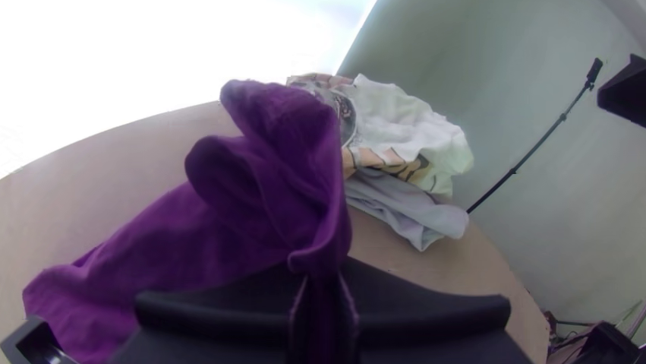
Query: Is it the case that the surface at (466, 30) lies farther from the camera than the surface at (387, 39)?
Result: Yes
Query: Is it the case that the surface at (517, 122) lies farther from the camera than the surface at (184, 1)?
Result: Yes
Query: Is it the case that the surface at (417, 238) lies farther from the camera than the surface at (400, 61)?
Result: No
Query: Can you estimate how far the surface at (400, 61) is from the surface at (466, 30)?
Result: About 580 mm
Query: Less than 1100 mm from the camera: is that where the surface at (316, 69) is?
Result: Yes
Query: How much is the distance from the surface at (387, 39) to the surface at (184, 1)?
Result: About 848 mm
